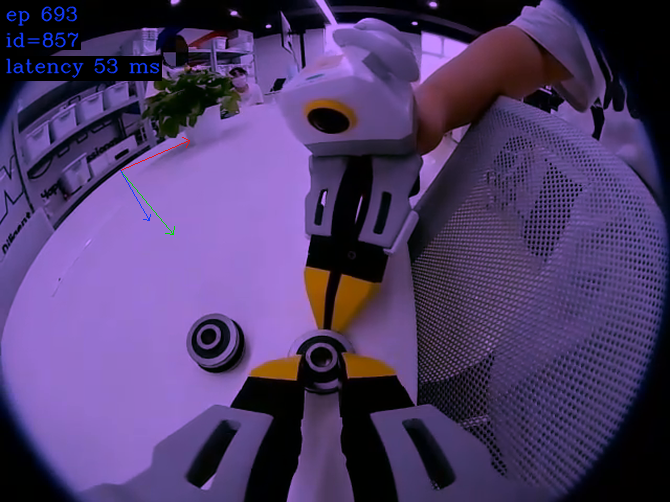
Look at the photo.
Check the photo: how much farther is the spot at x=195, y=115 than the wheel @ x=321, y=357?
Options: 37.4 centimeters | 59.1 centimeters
37.4 centimeters
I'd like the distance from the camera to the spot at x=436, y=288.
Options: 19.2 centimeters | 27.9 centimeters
19.2 centimeters
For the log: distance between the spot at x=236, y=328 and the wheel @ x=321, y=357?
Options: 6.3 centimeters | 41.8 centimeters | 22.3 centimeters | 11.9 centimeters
6.3 centimeters
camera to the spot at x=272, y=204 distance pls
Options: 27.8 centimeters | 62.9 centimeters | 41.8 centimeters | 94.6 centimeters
27.8 centimeters
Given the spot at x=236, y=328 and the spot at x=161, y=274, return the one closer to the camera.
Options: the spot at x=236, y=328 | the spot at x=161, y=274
the spot at x=236, y=328
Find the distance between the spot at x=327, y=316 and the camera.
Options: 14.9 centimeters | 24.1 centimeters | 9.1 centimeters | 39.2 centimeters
14.9 centimeters
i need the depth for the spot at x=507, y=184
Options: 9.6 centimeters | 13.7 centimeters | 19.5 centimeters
13.7 centimeters
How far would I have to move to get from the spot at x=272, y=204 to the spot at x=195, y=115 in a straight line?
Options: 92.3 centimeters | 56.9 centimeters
56.9 centimeters
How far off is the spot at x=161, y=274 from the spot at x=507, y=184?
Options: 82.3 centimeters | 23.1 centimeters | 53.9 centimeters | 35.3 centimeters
35.3 centimeters
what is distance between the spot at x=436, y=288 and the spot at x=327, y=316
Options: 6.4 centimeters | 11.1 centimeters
11.1 centimeters
